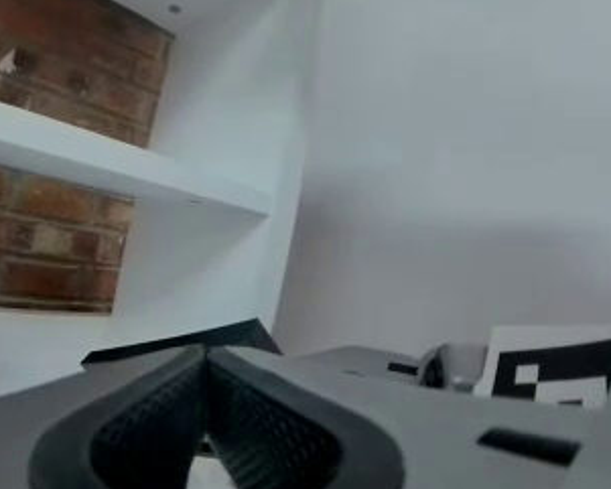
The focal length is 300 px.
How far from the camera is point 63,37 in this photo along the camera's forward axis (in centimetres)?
29.1

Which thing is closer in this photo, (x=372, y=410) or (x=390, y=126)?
(x=372, y=410)

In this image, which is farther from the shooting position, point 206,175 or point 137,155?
point 206,175

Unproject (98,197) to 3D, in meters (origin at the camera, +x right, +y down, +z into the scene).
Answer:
(-0.308, -0.067, 0.385)

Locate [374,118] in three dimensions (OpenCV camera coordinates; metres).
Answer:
(0.131, -0.219, 0.535)

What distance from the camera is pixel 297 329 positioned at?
1.774ft

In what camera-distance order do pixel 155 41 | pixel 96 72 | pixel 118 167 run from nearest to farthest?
1. pixel 118 167
2. pixel 96 72
3. pixel 155 41

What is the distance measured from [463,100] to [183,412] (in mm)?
546

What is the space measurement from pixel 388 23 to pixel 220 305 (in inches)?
24.49

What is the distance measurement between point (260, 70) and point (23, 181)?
0.348 m

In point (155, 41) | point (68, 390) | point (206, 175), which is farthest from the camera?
point (155, 41)

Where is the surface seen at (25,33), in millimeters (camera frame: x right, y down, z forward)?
(-371, -298, 244)

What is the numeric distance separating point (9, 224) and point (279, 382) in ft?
1.402

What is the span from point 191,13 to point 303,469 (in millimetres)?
454

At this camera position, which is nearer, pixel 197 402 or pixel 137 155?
pixel 197 402

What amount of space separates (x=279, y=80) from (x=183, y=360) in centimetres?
22.8

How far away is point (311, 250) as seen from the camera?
556mm

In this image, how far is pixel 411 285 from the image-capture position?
464 millimetres

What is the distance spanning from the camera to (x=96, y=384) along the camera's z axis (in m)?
0.068

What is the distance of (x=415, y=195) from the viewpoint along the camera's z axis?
0.482 meters

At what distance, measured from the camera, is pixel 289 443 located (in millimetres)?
77

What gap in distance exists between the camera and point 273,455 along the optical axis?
0.082 m

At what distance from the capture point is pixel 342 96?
22.65 inches
